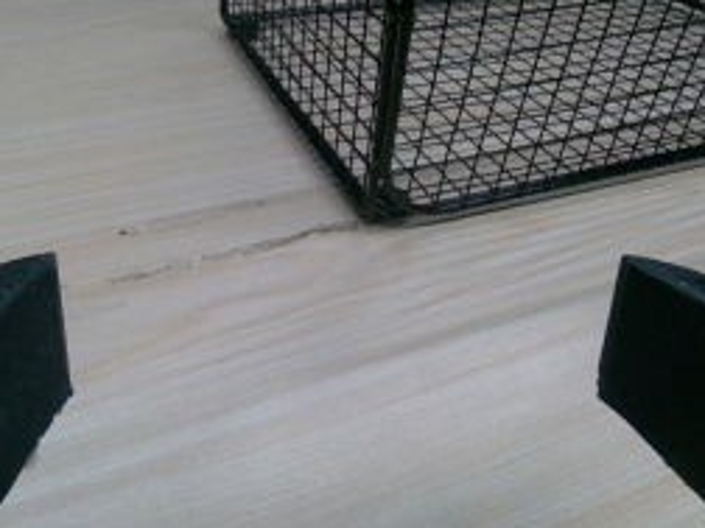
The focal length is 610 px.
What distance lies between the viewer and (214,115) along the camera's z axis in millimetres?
278

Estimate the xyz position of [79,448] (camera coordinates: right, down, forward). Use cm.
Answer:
(-7.0, 4.7, 15.0)

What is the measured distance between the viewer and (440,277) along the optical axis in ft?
0.70

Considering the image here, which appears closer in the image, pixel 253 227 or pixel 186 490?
pixel 186 490

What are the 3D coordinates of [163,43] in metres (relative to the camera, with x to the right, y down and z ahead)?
(-0.108, -0.127, 0.334)

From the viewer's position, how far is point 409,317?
19.8 centimetres

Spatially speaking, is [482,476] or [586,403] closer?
[482,476]

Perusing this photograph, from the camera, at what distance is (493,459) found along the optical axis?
16.4 cm

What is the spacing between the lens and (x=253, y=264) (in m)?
0.21

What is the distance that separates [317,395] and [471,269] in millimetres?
77

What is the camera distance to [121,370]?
6.64 inches

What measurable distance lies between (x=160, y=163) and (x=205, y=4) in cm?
19.0

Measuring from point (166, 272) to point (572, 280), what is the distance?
0.14m

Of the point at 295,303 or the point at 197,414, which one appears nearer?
the point at 197,414

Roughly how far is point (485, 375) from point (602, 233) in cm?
9.2

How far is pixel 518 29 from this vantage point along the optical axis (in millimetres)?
392

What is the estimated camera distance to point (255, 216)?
0.743ft
